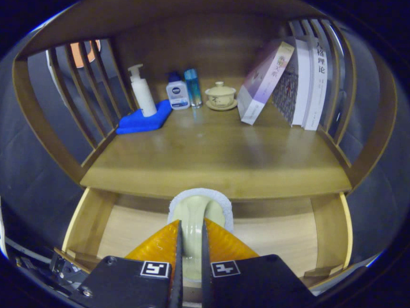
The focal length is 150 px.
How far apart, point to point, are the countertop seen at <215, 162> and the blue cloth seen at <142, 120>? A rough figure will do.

approximately 24 centimetres

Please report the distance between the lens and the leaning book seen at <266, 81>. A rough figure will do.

approximately 25 centimetres

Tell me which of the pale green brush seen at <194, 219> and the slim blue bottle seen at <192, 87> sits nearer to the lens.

the pale green brush

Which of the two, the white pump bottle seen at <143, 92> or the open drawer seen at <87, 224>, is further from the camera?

the white pump bottle

